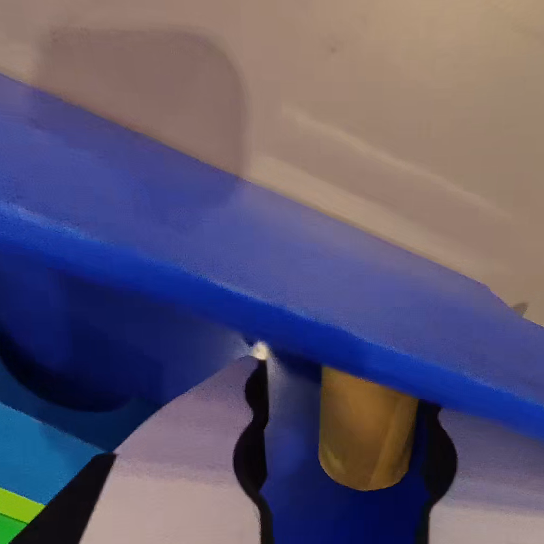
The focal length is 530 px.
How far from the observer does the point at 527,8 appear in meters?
0.134

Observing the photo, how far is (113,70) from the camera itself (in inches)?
5.80

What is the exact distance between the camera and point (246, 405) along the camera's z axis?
0.104 metres

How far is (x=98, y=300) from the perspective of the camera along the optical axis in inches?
6.51

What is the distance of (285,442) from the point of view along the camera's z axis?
0.590ft

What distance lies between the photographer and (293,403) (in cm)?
17.4
